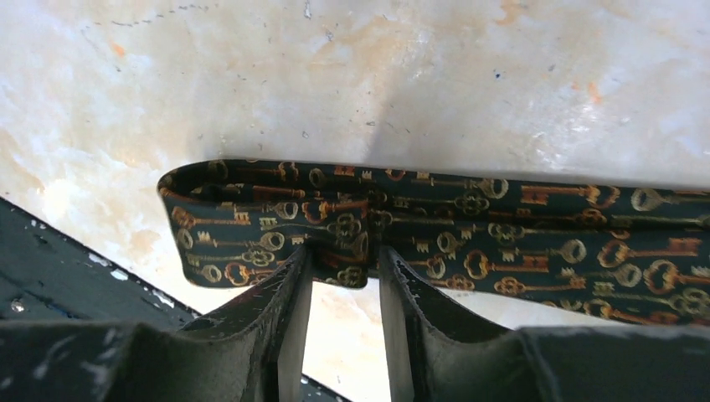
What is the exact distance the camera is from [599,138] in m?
0.122

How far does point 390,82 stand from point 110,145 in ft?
0.485

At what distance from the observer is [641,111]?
0.380 feet

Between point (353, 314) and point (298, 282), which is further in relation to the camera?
point (353, 314)

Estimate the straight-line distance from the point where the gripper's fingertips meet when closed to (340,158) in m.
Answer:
0.039

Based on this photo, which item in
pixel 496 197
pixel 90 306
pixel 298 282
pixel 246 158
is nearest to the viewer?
pixel 298 282

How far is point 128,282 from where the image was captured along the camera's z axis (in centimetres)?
22.0

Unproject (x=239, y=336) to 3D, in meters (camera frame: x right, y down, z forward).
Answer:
(-0.020, 0.023, 0.062)

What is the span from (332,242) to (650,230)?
0.111 meters

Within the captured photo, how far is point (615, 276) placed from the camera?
0.129 m

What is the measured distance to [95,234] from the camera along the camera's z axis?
213 mm

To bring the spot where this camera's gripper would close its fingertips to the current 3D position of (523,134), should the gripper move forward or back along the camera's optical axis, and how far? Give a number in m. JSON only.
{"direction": "back", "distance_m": 0.021}

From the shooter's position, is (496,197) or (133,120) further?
(133,120)

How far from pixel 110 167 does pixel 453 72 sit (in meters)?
0.177

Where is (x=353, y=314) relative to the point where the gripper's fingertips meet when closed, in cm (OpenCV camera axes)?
(0.3, 3.6, 3.4)

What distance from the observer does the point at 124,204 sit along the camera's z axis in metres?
0.197

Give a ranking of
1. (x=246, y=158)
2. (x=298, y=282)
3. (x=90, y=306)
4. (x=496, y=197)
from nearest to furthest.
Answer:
(x=298, y=282), (x=496, y=197), (x=246, y=158), (x=90, y=306)

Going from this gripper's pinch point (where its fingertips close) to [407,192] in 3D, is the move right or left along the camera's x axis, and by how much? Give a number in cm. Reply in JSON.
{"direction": "right", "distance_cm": 2.4}

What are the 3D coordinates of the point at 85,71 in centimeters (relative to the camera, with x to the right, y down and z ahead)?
(-12.7, -6.2, 16.9)

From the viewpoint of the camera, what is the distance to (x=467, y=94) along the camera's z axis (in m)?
0.128

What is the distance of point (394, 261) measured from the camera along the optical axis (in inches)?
4.78

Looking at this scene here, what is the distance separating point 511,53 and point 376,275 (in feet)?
0.323

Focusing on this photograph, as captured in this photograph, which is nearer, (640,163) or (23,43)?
(640,163)

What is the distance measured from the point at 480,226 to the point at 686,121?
71mm

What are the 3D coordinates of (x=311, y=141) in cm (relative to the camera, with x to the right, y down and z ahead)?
(-1.9, -2.6, 15.2)

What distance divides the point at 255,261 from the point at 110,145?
0.346ft

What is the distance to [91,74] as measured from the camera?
0.169 meters
